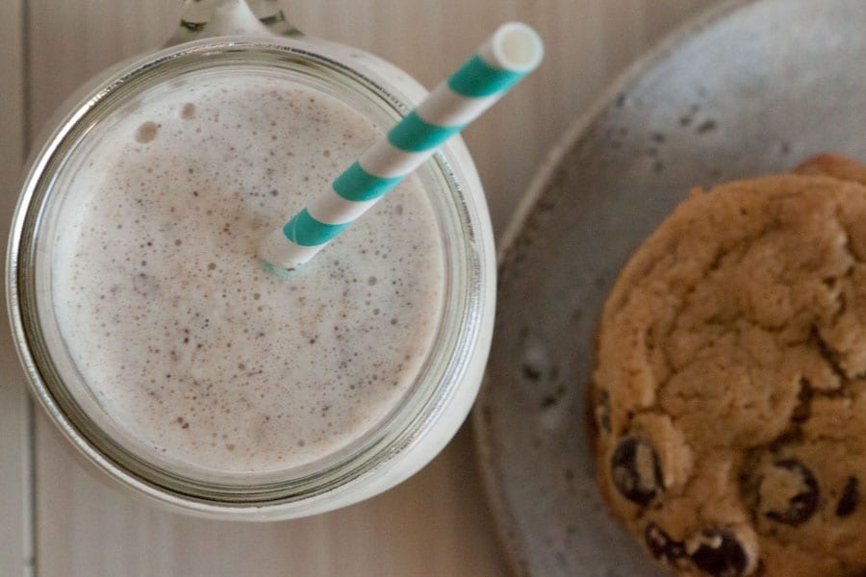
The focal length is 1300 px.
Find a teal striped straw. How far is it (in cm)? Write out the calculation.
Pixel: (407, 143)
Edges: (268, 263), (536, 34)
Span in the image = √((536 − 268)² + (263 − 34)²) = 353 px
Physical span ≈ 4.4 cm
Distance from the camera = focal length × physical span ÷ span in the image = 1300 × 4.4 ÷ 353 = 16.2 cm
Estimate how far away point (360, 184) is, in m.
0.173
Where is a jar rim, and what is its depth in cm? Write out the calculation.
Pixel: (41, 352)
Edges: (34, 163), (422, 433)
Span in the image = √((422 − 34)² + (433 − 163)²) = 473 px
Physical span ≈ 7.4 cm
Distance from the camera = focal length × physical span ÷ span in the image = 1300 × 7.4 ÷ 473 = 20.3 cm
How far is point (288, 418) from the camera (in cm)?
20.9
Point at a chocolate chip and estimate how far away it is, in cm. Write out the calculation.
Pixel: (636, 470)
Edges: (625, 437), (647, 504)
Span in the image = √((647 − 625)² + (504 − 437)²) = 71 px
Physical span ≈ 1.2 cm
Distance from the camera = focal length × physical span ÷ span in the image = 1300 × 1.2 ÷ 71 = 22.0 cm
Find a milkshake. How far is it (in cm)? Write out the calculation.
Pixel: (207, 301)
Edges: (72, 97), (422, 463)
Span in the image = √((422 − 72)² + (463 − 97)²) = 506 px
Physical span ≈ 8.1 cm
Distance from the camera = focal length × physical span ÷ span in the image = 1300 × 8.1 ÷ 506 = 20.8 cm
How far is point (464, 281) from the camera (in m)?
0.207
